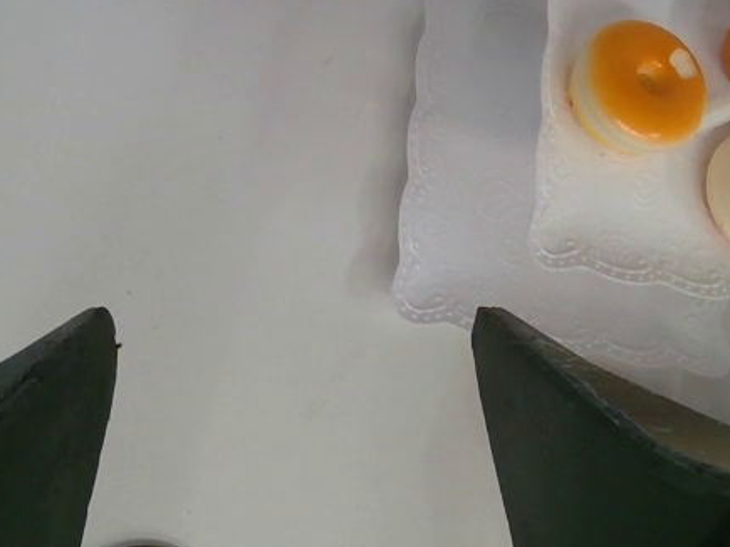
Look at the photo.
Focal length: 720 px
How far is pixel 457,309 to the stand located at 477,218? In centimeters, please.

It's about 6 cm.

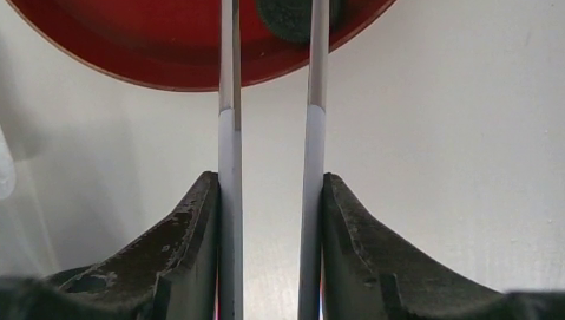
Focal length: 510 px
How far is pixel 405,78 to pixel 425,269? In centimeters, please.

It's about 20 cm.

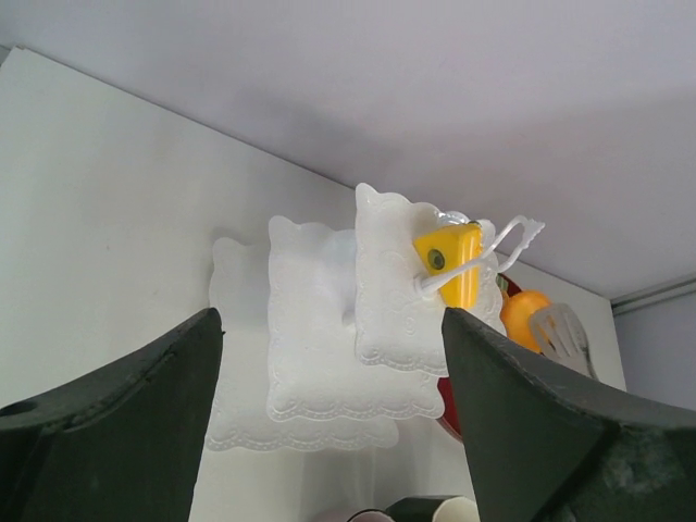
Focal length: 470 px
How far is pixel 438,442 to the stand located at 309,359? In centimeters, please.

It's about 30 cm.

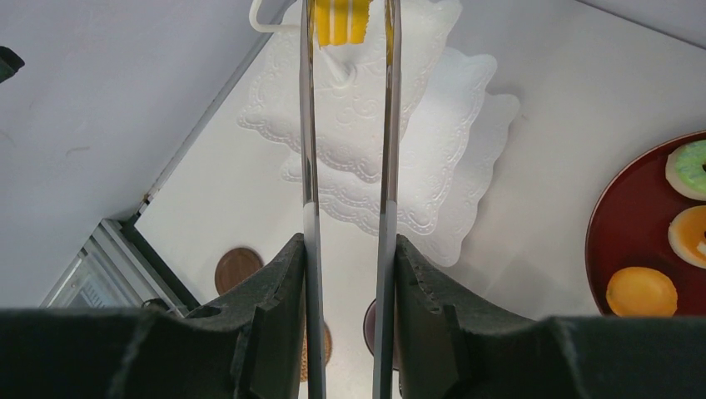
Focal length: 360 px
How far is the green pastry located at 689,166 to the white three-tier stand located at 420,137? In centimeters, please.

It's about 30 cm.

